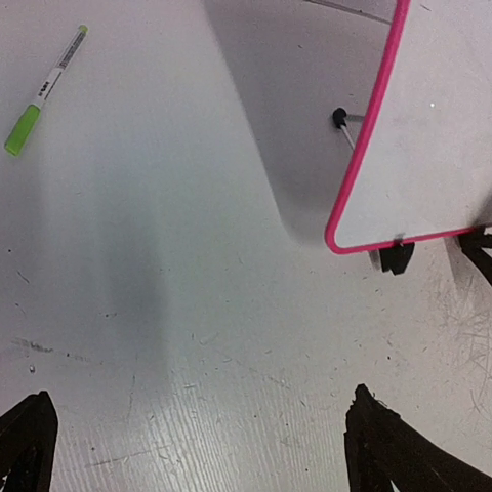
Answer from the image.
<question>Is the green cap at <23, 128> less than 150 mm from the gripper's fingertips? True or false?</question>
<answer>False</answer>
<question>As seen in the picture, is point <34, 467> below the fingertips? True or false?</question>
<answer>True</answer>
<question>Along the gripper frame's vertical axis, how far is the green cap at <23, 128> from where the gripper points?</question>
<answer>Up: 64 mm</answer>
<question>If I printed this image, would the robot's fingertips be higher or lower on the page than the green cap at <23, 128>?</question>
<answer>Lower</answer>
